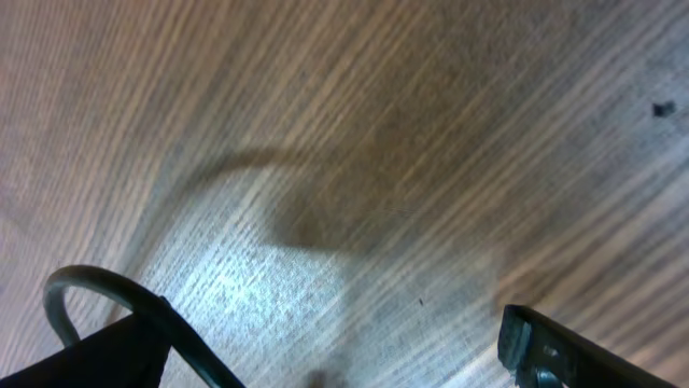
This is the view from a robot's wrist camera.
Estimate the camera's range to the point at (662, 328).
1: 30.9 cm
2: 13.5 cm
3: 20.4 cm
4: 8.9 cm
4
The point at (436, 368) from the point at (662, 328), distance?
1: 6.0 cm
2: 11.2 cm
1
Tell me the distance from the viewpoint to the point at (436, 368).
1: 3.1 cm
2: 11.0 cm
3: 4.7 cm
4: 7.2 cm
2
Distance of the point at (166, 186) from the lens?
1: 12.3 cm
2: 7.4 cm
1
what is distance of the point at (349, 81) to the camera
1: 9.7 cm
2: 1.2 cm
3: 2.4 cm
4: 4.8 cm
1
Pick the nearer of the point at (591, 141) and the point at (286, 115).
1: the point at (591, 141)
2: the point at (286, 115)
1
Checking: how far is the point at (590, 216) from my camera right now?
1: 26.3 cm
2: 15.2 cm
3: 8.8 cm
3
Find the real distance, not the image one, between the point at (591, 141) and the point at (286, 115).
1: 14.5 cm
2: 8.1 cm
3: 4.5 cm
2
